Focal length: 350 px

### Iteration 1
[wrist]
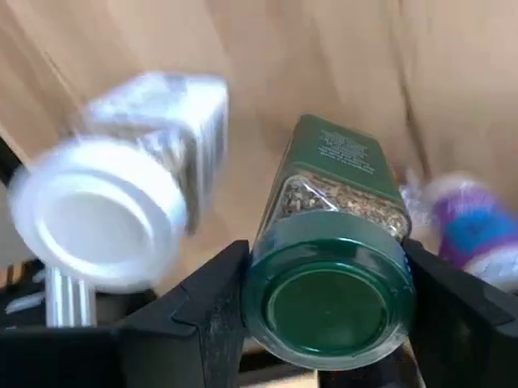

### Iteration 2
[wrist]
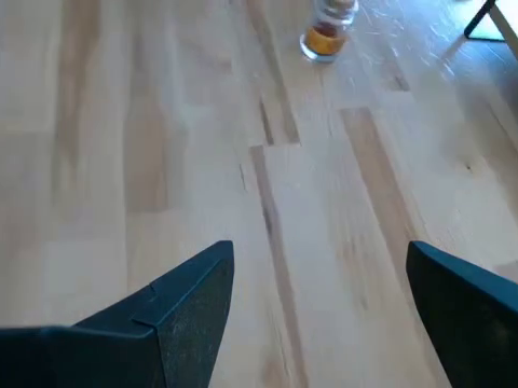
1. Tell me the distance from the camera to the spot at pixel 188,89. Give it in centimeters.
approx. 29.2 cm
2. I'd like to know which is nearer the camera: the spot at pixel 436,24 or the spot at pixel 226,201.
the spot at pixel 226,201
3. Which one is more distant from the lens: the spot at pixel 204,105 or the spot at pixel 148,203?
the spot at pixel 204,105
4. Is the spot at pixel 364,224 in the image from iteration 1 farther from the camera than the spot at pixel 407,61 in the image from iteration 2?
no
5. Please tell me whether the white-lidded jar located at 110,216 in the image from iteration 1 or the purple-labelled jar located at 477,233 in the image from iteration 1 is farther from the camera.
the purple-labelled jar
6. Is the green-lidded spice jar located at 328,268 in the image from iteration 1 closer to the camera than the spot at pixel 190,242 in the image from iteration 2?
yes
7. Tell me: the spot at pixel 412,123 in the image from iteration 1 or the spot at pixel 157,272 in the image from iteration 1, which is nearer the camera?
the spot at pixel 157,272 in the image from iteration 1
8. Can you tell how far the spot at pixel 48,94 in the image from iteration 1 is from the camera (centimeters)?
approx. 19.7 cm
